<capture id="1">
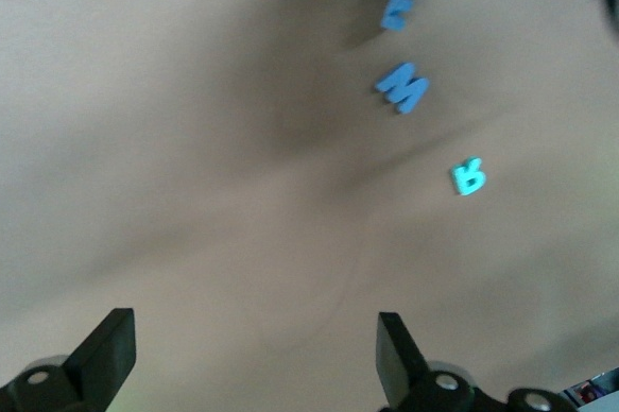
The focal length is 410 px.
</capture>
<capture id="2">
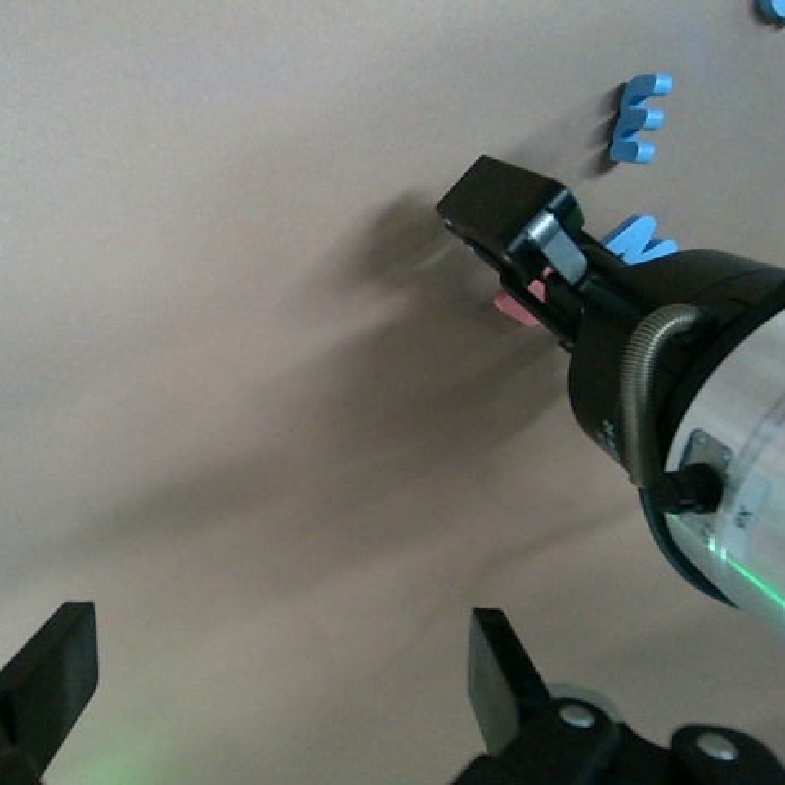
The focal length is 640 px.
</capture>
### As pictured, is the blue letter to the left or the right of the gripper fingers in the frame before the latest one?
right

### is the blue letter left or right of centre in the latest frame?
right

